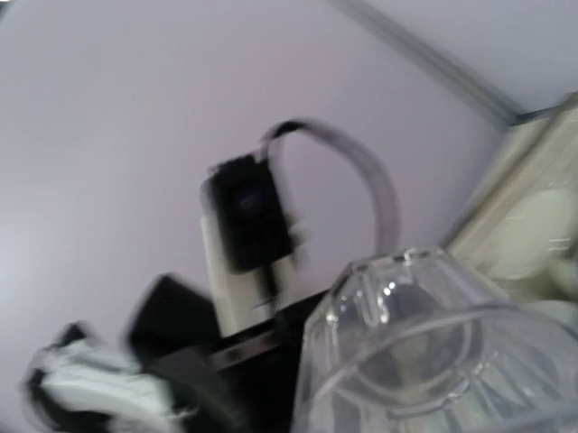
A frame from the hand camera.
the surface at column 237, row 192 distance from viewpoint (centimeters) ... 21.7
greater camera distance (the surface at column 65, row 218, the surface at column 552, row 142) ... surface at column 65, row 218
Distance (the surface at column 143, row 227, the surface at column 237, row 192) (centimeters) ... 59.8
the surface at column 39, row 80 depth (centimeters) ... 75.3
